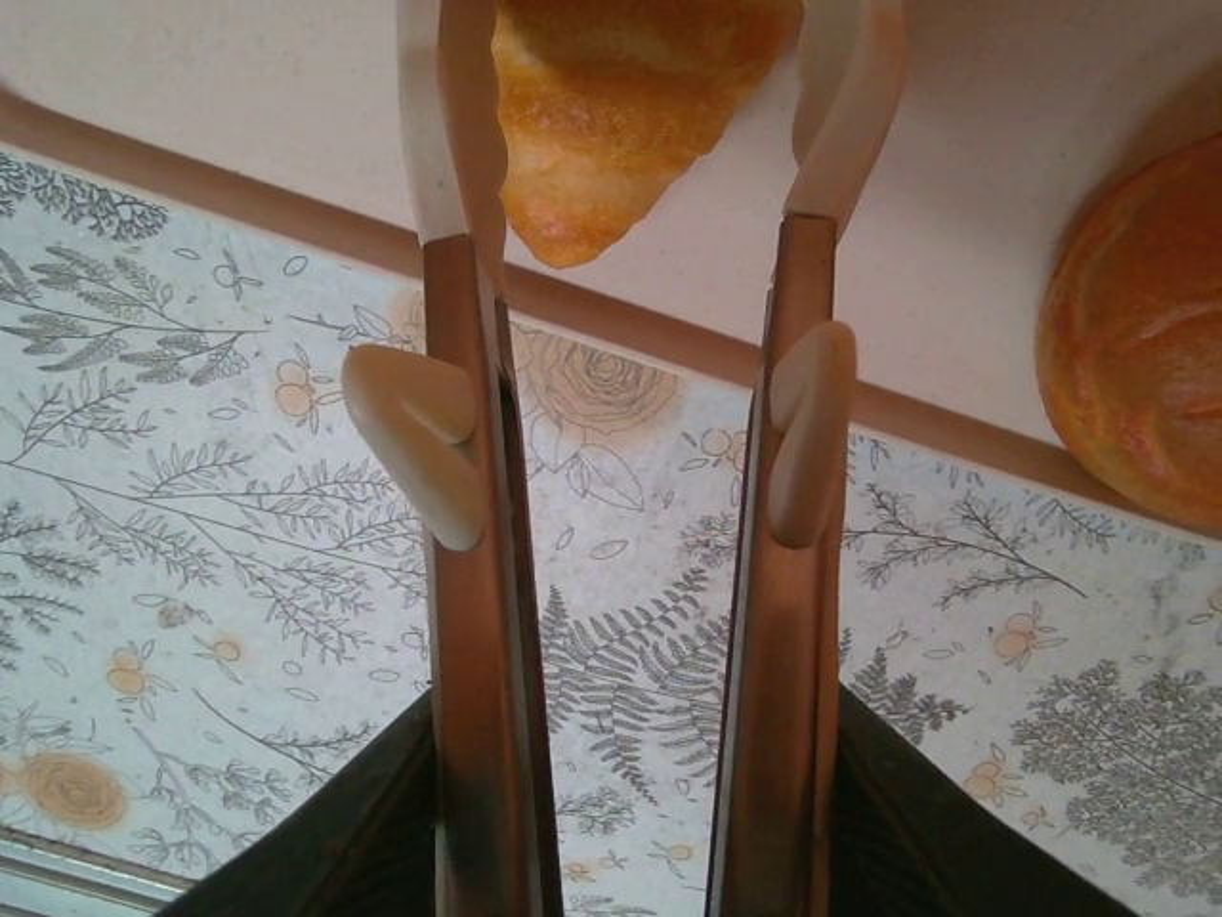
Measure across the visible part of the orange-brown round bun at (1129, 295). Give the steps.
Real size: about 7.2 cm
Endpoints: (1129, 180), (1129, 497)
Size in pixels = 497 - 180 = 317 px
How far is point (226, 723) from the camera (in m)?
0.26
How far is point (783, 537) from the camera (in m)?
0.07
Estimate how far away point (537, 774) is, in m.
0.08
